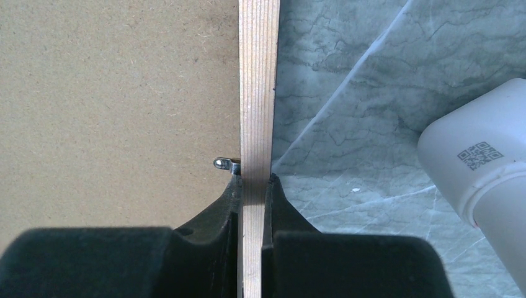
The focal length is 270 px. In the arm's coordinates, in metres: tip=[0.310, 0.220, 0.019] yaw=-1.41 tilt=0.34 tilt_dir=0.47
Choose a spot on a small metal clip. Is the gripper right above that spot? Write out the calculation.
Small metal clip: pixel (225, 164)
Where the gripper would land: (259, 173)
Error right in the image ≈ -0.018 m
Error up in the image ≈ 0.009 m
Image right, in the arm's axes = (cos(yaw), sin(yaw)) = (cos(-1.41), sin(-1.41)) = (0.160, -0.987)
Image up, in the arm's axes = (-sin(yaw), cos(yaw)) = (0.987, 0.160)
Move = error right * image right + error up * image up = -0.018 * (0.160, -0.987) + 0.009 * (0.987, 0.160) = (0.006, 0.019) m
New position = tip + move = (0.310, 0.220) + (0.006, 0.019) = (0.316, 0.239) m
Distance to move = sqrt(0.006^2 + 0.019^2) = 0.01992 m
Lined up (within 0.02 m)? 0.01992 < 0.02, so yes
